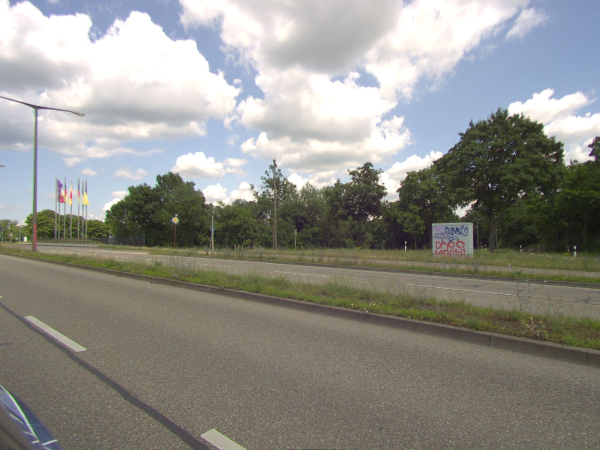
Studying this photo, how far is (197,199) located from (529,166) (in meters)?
36.7

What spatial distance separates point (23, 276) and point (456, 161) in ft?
122

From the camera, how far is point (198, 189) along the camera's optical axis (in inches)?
2177

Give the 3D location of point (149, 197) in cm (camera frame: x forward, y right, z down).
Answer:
(4980, -1963, -356)

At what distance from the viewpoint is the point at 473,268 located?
1603 cm

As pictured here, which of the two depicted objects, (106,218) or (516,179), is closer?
(516,179)

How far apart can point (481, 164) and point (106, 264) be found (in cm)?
3178

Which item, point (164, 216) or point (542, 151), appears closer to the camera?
point (542, 151)

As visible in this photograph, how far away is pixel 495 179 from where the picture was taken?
34.5m

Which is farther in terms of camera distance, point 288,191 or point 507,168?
point 288,191

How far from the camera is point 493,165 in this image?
114 feet

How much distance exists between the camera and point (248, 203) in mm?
60528

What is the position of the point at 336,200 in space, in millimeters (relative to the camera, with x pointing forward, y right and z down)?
(40833, 4050, -2585)

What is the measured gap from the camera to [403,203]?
203 ft

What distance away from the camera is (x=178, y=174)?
5275 centimetres

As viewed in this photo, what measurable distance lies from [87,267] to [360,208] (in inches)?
1251

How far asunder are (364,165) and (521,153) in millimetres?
15225

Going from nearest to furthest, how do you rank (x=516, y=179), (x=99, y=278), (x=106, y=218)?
(x=99, y=278) < (x=516, y=179) < (x=106, y=218)

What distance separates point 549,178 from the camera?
32.4 meters

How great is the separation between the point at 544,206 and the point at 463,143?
26.1 meters

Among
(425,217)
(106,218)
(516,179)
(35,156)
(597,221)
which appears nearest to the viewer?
(35,156)

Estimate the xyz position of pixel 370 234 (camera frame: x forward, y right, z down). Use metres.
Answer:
(53.55, 10.24, 1.34)

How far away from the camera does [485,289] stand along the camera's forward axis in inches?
401
